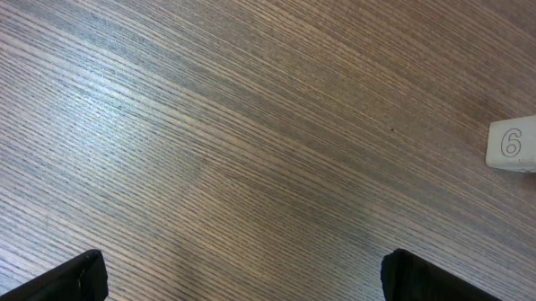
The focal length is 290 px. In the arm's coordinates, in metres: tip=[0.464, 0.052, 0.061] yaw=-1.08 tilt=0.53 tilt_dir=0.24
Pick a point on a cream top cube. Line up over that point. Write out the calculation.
Cream top cube: pixel (511, 151)
Where the gripper would land: (230, 227)
Gap right in the picture ≈ 0.171 m
Gap up in the picture ≈ 0.046 m
Picture right, in the arm's axes = (cos(yaw), sin(yaw)) = (cos(-1.08), sin(-1.08)) = (0.471, -0.882)
Picture up, in the arm's axes = (-sin(yaw), cos(yaw)) = (0.882, 0.471)
Move = gap right * picture right + gap up * picture up = 0.171 * (0.471, -0.882) + 0.046 * (0.882, 0.471) = (0.121, -0.129) m
Target = tip + move = (0.464, 0.052) + (0.121, -0.129) = (0.585, -0.077) m
Distance to move = sqrt(0.121^2 + (-0.129)^2) = 0.177 m
Lined up before the move (within 0.02 m)? 0.177 >= 0.02, so no
